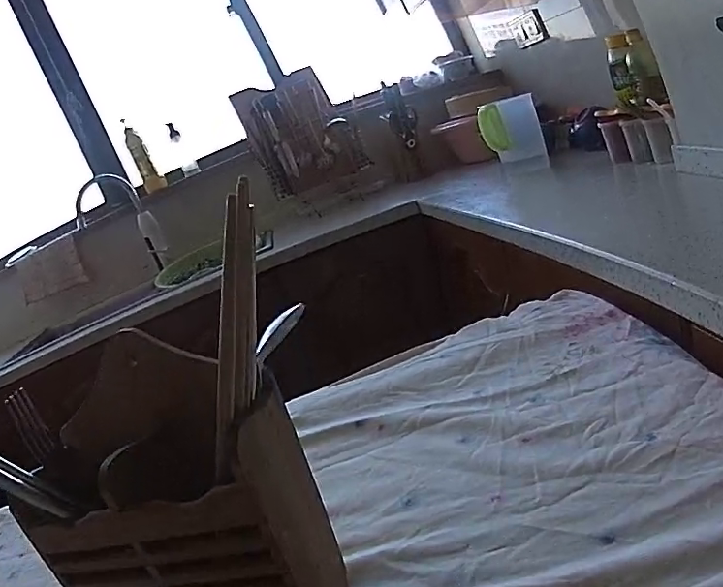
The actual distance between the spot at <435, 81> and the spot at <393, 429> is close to 1.59 m.
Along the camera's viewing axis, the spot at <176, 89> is 1.93 m out.
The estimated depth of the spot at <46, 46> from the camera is 1.81 m.
